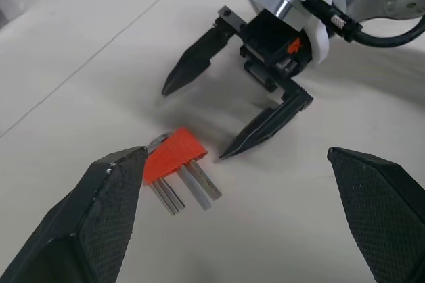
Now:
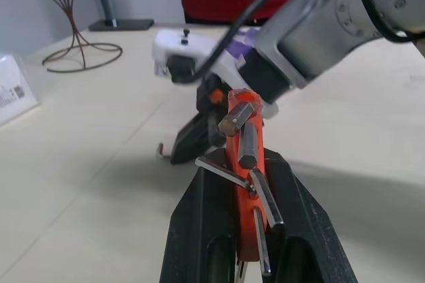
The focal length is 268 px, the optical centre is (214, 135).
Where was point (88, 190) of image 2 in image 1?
[156, 8]
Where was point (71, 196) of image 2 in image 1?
[142, 10]
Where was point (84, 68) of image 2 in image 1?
out of view
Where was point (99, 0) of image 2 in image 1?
out of view
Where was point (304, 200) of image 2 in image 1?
on the gripper
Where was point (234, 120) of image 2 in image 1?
moved
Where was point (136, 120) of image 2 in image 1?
out of view
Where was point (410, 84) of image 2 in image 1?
out of view
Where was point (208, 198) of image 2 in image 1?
on the gripper
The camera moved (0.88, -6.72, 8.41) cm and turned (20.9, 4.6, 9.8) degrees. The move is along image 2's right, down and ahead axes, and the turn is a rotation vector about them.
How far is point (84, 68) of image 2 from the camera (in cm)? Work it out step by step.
In image 1: out of view, so can't triangulate
Estimated depth ≈ 48.2 cm
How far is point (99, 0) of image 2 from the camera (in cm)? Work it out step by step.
In image 1: out of view, so can't triangulate
Estimated depth ≈ 90.9 cm
